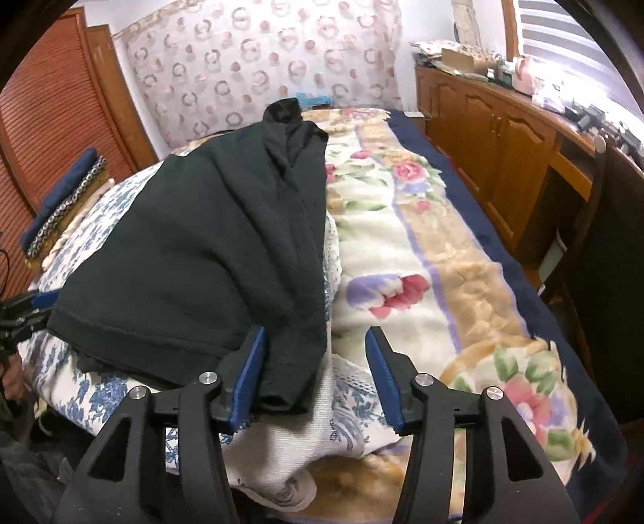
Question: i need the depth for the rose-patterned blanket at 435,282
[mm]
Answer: 422mm.

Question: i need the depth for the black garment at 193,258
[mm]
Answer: 152mm.

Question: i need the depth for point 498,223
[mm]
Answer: 1032mm.

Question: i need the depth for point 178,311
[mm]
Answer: 131mm.

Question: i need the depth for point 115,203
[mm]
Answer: 352mm.

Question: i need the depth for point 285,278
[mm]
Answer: 133mm.

